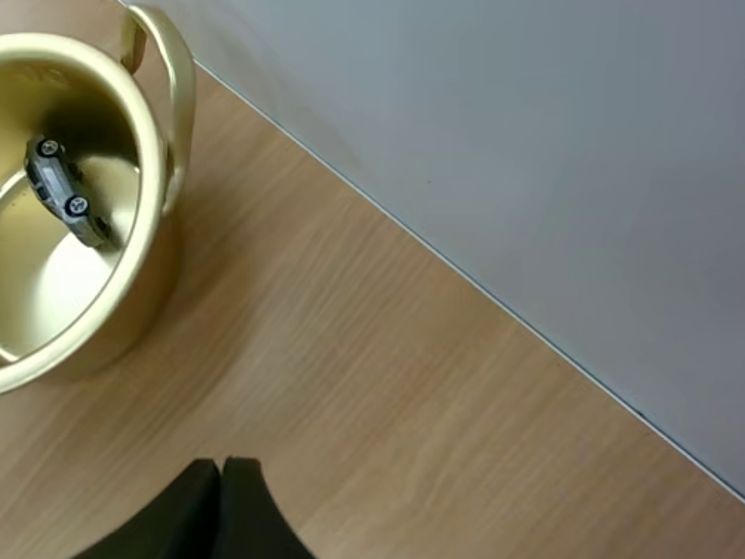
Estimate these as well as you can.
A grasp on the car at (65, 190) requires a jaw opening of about 0.9 inches.
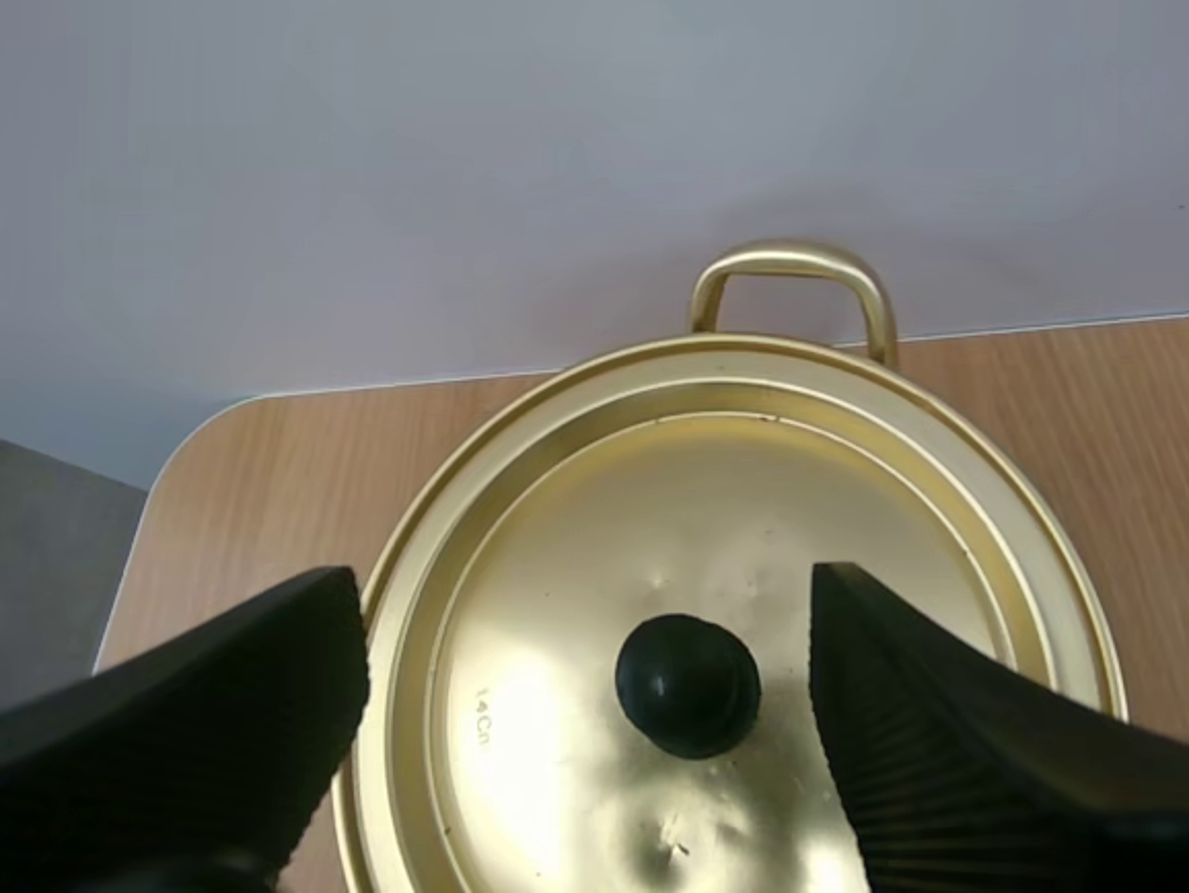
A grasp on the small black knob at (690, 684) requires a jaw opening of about 1.2 inches.
